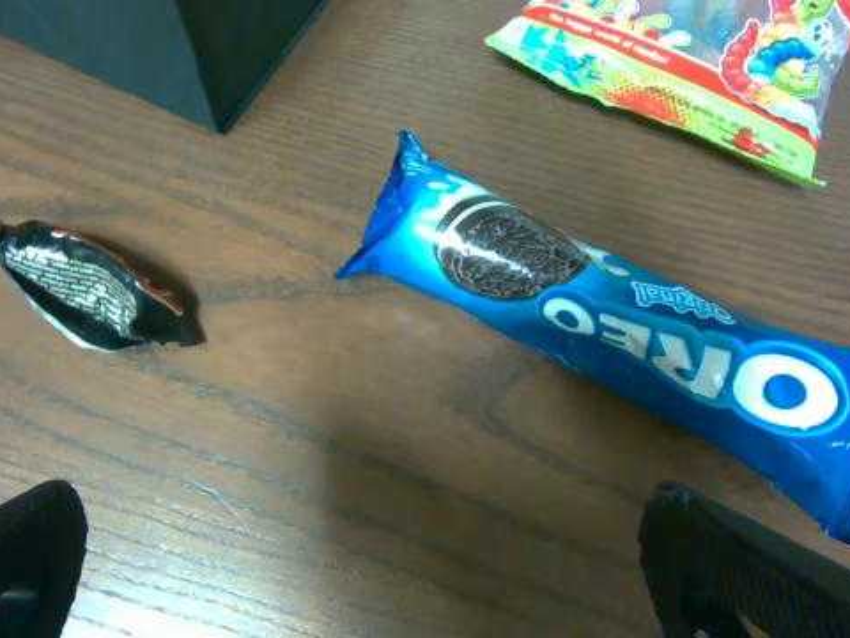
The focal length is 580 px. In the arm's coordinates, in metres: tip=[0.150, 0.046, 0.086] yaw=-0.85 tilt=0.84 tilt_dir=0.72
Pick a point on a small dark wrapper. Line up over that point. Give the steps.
Small dark wrapper: at (100, 302)
Going straight down, the gripper lands at: (358, 547)
Offset right in the picture ≈ -0.086 m
Offset up in the picture ≈ 0.073 m
Picture right, in the arm's axes = (cos(yaw), sin(yaw)) = (cos(-0.85), sin(-0.85)) = (0.660, -0.751)
Picture up, in the arm's axes = (-sin(yaw), cos(yaw)) = (0.751, 0.660)
Move = offset right · picture right + offset up · picture up = -0.086 · (0.660, -0.751) + 0.073 · (0.751, 0.660) = (-0.002, 0.113) m
Target = tip + move = (0.150, 0.046) + (-0.002, 0.113) = (0.148, 0.159) m
Distance to move = √((-0.002)² + 0.113²) = 0.113 m
Lined up to begin with (within 0.02 m)? 0.113 ≥ 0.02, so no
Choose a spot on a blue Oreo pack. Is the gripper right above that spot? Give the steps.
Blue Oreo pack: at (811, 406)
Going straight down, the gripper lands at: (358, 547)
Offset right in the picture ≈ 0.129 m
Offset up in the picture ≈ 0.036 m
Picture right, in the arm's axes = (cos(yaw), sin(yaw)) = (cos(-0.85), sin(-0.85)) = (0.660, -0.751)
Picture up, in the arm's axes = (-sin(yaw), cos(yaw)) = (0.751, 0.660)
Move = offset right · picture right + offset up · picture up = 0.129 · (0.660, -0.751) + 0.036 · (0.751, 0.660) = (0.112, -0.073) m
Target = tip + move = (0.150, 0.046) + (0.112, -0.073) = (0.262, -0.027) m
Distance to move = √(0.112² + (-0.073)²) = 0.134 m
Lined up (within 0.02 m)? 0.134 ≥ 0.02, so no
